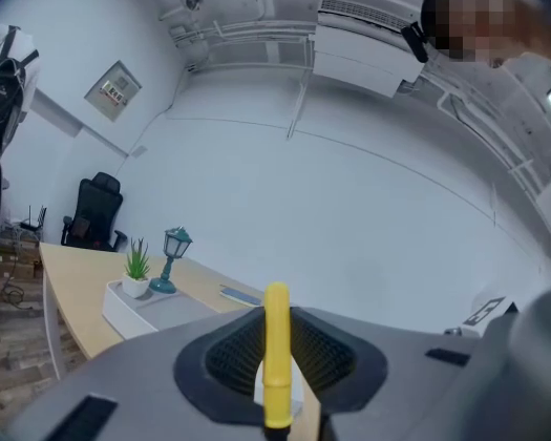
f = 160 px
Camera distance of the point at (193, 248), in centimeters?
121.6
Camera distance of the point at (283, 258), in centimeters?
111.9
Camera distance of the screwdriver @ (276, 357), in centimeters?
8.9
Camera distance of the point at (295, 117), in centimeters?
138.3
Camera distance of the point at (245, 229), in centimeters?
120.5
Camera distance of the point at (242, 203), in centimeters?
125.8
